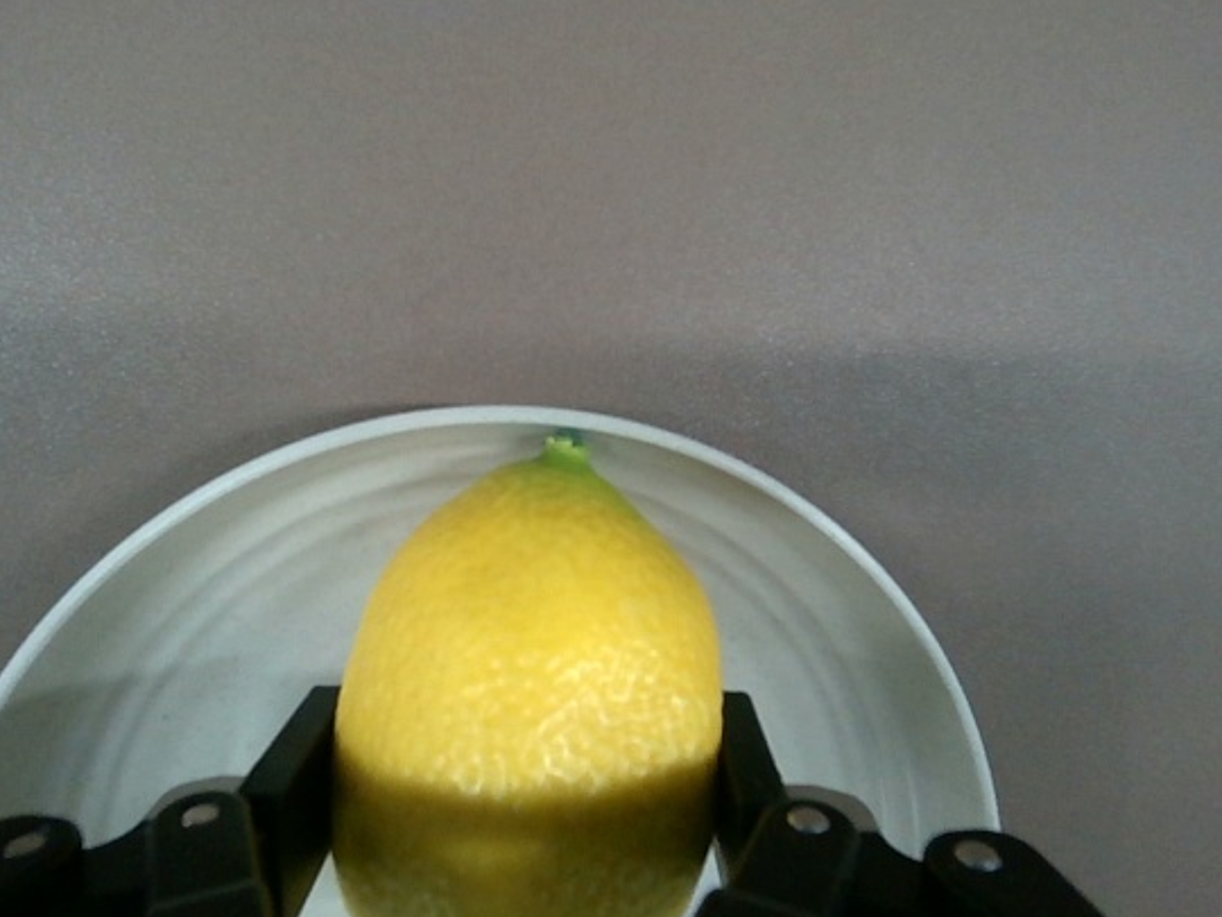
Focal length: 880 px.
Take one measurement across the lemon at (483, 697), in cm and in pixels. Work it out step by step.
Physical size ≈ 5.6 cm
Opposite edges: (340, 697), (720, 697)
Size in pixels = 720 − 340 = 380 px
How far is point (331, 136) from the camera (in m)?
0.168
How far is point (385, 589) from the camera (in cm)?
13.4
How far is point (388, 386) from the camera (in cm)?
17.2
